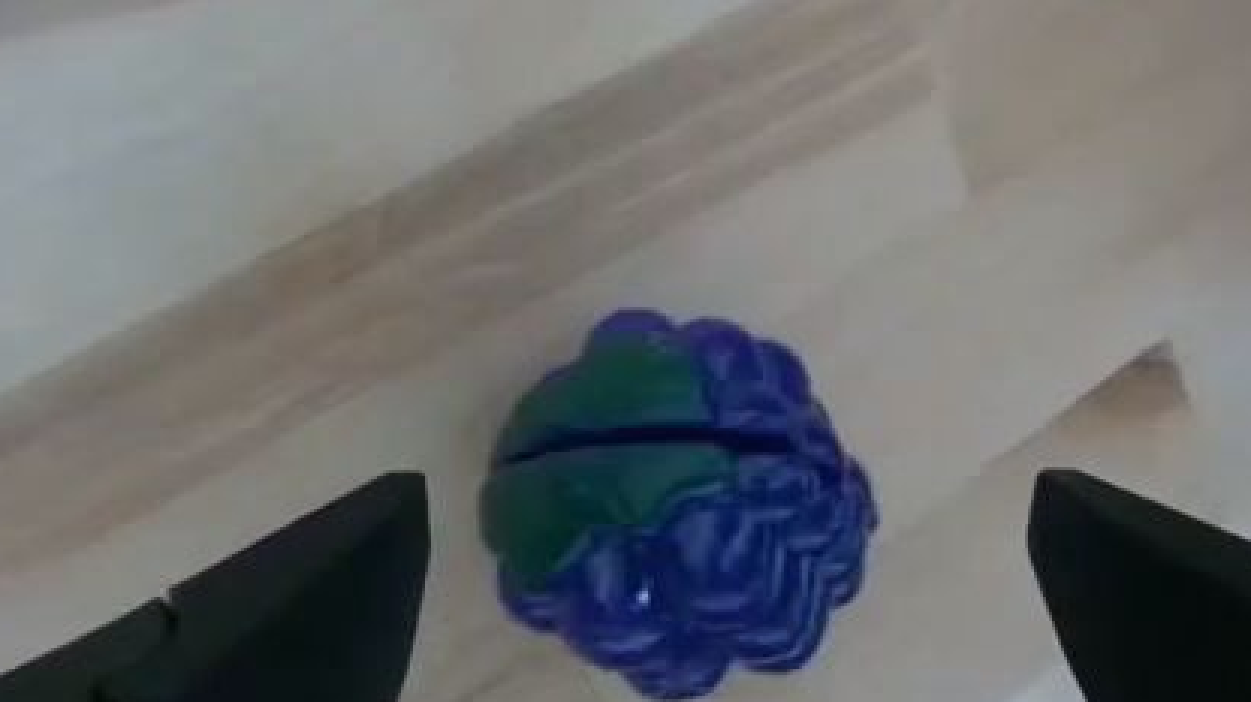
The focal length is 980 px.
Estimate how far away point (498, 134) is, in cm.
14.3
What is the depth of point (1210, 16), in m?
0.19
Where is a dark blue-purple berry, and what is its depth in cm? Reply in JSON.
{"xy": [673, 540], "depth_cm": 12.0}
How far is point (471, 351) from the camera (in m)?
0.14
